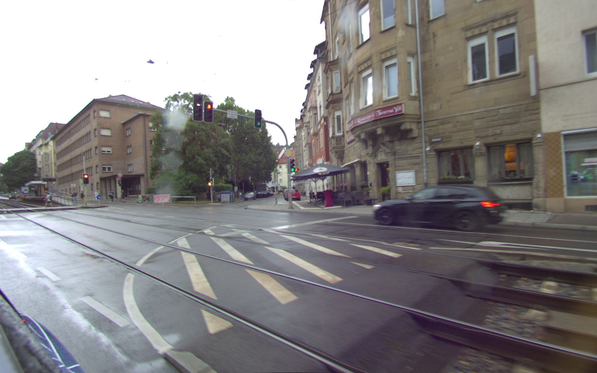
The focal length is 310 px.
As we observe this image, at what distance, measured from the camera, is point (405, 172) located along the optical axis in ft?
53.2

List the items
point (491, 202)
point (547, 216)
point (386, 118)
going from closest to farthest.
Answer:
1. point (491, 202)
2. point (547, 216)
3. point (386, 118)

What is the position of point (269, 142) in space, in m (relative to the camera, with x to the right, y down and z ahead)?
(-5.75, -9.88, 72.64)

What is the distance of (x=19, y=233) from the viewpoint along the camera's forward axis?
12.3 m

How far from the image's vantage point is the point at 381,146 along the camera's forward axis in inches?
685

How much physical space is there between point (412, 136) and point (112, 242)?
1373 centimetres

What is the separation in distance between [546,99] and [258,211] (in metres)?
15.7

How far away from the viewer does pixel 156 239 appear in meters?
9.52

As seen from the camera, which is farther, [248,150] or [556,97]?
[248,150]

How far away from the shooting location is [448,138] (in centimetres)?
1466

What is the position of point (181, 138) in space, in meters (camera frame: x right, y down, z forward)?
(-14.92, -6.06, 41.16)

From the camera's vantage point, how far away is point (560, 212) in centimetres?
1180

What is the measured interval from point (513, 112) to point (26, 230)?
20.8 m

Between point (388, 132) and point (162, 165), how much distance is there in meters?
33.3

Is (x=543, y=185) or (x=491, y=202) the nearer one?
(x=491, y=202)

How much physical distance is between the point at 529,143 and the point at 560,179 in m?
1.88

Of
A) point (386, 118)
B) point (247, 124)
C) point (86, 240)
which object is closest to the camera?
point (86, 240)

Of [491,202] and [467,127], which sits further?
[467,127]

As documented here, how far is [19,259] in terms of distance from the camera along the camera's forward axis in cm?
716

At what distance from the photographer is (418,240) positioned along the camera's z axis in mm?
8163

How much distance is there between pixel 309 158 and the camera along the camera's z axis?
170 feet

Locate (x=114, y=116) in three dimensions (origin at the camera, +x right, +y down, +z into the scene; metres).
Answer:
(-34.28, -12.86, 59.43)

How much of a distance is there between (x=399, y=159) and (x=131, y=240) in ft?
42.7
